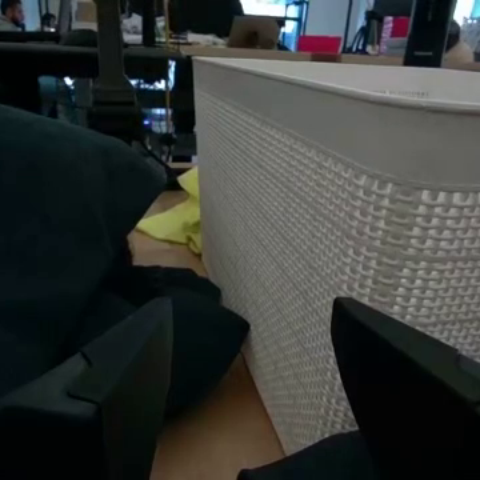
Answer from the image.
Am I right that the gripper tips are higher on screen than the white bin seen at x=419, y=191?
No
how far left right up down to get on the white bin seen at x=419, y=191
Right by 0.054 m, up by 0.024 m
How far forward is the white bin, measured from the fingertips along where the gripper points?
0.034 m
